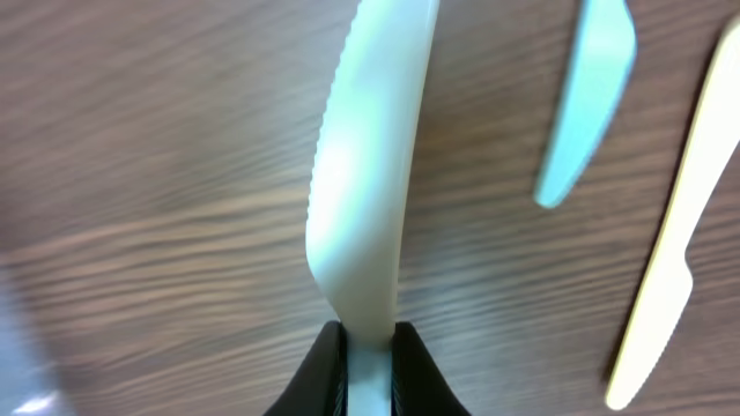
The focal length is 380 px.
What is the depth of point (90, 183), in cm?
17.8
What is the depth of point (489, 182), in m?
0.160
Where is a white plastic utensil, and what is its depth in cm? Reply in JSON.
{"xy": [715, 128], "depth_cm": 14.4}
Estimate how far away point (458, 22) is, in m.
0.142
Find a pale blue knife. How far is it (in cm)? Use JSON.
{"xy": [605, 44], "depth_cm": 13.7}
